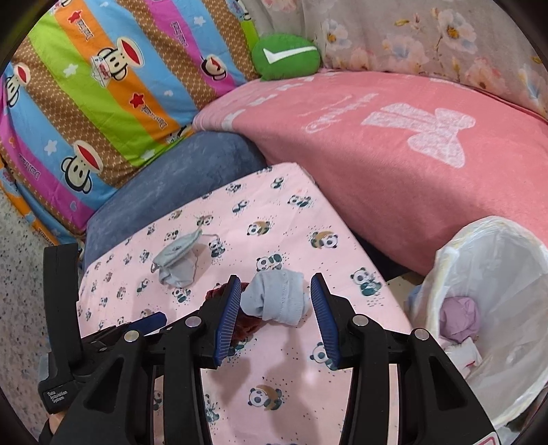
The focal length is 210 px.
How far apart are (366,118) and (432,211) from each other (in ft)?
0.740

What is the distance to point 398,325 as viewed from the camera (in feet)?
0.552

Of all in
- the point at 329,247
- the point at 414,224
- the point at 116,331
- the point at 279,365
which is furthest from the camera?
the point at 414,224

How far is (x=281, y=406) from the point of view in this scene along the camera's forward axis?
0.151m

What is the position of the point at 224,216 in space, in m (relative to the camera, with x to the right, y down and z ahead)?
(-0.087, -0.025, 0.358)

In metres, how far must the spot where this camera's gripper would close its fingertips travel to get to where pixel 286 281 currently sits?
0.069

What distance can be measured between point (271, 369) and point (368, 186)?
319mm

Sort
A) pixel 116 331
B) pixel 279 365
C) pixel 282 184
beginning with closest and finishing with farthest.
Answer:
pixel 116 331, pixel 279 365, pixel 282 184

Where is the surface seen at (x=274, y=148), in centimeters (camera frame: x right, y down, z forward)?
(-0.2, -21.3, 52.6)

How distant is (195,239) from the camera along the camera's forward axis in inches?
10.46

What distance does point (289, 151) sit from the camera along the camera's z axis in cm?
47.5

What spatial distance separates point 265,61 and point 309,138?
0.803 metres

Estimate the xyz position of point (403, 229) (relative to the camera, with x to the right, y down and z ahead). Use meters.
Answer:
(0.226, -0.002, 0.326)

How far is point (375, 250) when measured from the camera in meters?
0.435

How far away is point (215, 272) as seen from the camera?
0.931 ft

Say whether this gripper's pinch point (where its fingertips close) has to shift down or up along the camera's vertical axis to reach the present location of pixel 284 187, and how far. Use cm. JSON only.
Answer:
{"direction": "up", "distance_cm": 11.0}

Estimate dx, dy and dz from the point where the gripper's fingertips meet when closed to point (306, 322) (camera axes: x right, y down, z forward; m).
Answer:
(0.031, 0.059, 0.075)

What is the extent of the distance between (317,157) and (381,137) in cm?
14.1

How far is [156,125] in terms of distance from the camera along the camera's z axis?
0.722 meters

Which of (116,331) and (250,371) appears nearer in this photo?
(116,331)

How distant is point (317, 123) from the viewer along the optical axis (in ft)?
1.301

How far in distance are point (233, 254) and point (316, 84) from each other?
0.705 meters

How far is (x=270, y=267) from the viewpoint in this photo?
26.3 centimetres

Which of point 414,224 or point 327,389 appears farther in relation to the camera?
point 414,224

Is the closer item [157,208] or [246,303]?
[246,303]

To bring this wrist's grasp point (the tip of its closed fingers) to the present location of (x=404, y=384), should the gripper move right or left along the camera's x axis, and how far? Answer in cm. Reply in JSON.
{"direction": "right", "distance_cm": 4.7}

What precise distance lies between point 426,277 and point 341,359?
0.237 meters
